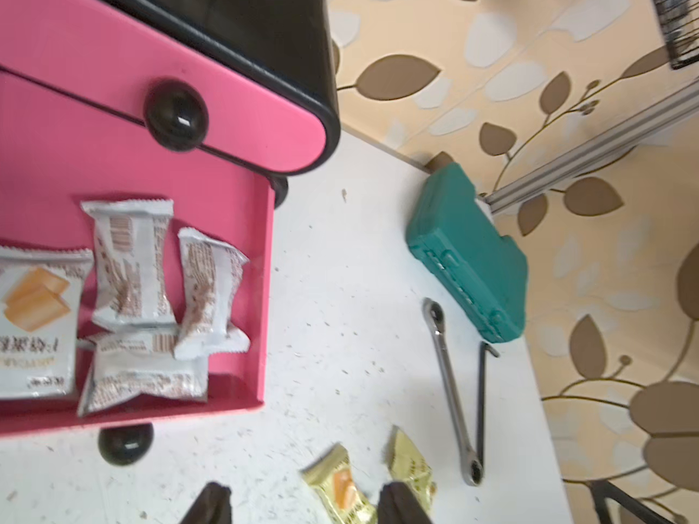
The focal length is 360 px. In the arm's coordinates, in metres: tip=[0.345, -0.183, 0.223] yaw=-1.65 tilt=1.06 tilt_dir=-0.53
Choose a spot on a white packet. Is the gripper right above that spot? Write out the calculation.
White packet: pixel (130, 222)
Where the gripper would land: (119, 485)
Offset right in the picture: about -0.039 m (as if seen from straight overhead; perspective puts the point's pixel right of the landing spot)
Offset up in the picture: about 0.139 m
Picture right, in the arm's axes = (cos(yaw), sin(yaw)) = (cos(-1.65), sin(-1.65)) = (-0.079, -0.997)
Picture up, in the arm's axes = (-sin(yaw), cos(yaw)) = (0.997, -0.079)
Move = offset right * picture right + offset up * picture up = -0.039 * (-0.079, -0.997) + 0.139 * (0.997, -0.079) = (0.142, 0.028) m
New position = tip + move = (0.345, -0.183) + (0.142, 0.028) = (0.487, -0.155) m
Distance to move = sqrt(0.142^2 + 0.028^2) = 0.145 m
Lined up (within 0.02 m)? 0.145 >= 0.02, so no
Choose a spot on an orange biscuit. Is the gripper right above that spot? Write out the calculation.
Orange biscuit: pixel (36, 308)
Where the gripper would land: (119, 485)
Offset right in the picture: about -0.073 m
Offset up in the picture: about 0.083 m
Picture right, in the arm's axes = (cos(yaw), sin(yaw)) = (cos(-1.65), sin(-1.65)) = (-0.079, -0.997)
Picture up, in the arm's axes = (-sin(yaw), cos(yaw)) = (0.997, -0.079)
Move = offset right * picture right + offset up * picture up = -0.073 * (-0.079, -0.997) + 0.083 * (0.997, -0.079) = (0.089, 0.066) m
New position = tip + move = (0.345, -0.183) + (0.089, 0.066) = (0.434, -0.117) m
Distance to move = sqrt(0.089^2 + 0.066^2) = 0.111 m
Lined up (within 0.02 m)? 0.111 >= 0.02, so no
